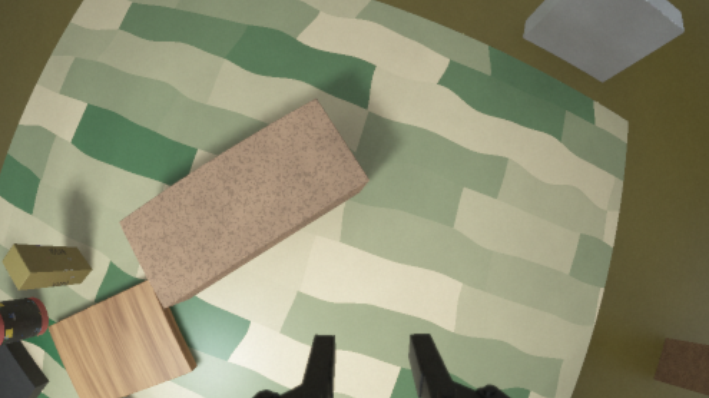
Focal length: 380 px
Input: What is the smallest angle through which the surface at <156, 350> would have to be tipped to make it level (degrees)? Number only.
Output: 0
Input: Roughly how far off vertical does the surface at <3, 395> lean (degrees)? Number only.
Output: 90
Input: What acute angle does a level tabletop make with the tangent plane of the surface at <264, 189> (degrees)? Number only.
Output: 0
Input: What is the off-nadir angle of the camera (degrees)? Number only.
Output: 10
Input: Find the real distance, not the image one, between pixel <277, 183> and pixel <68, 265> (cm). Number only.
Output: 27.7
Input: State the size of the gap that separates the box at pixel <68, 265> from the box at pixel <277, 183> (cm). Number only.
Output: 10.3
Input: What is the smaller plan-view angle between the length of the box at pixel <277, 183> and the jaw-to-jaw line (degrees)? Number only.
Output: 33
